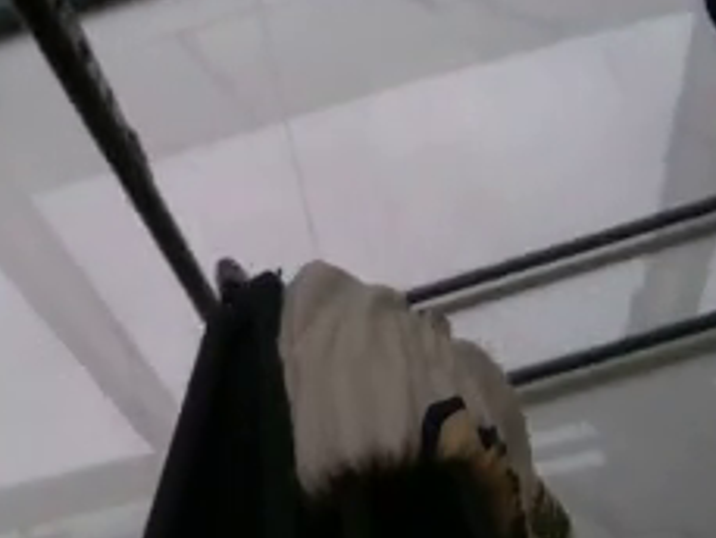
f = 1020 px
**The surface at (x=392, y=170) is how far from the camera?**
117.6 cm

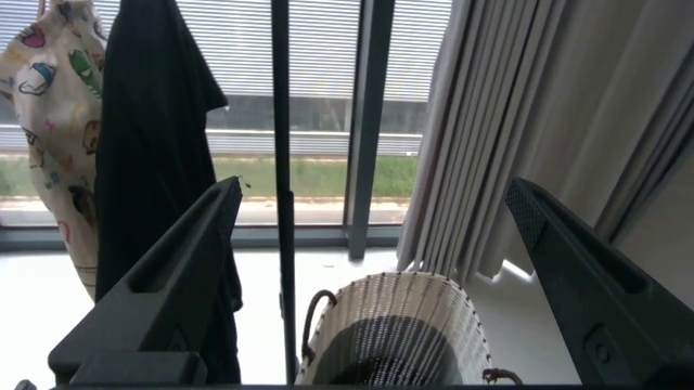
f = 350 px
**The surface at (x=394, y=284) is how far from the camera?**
85.0 cm

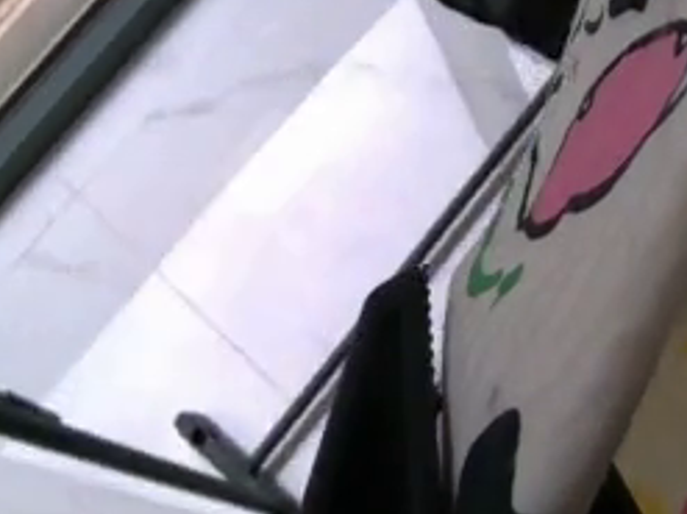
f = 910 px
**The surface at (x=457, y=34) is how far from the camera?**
112.5 cm

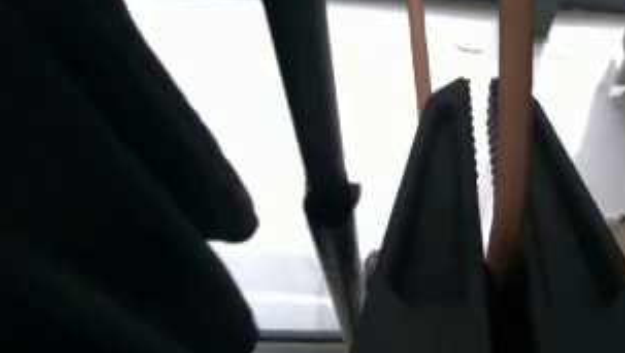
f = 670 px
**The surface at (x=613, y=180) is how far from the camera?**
120.5 cm

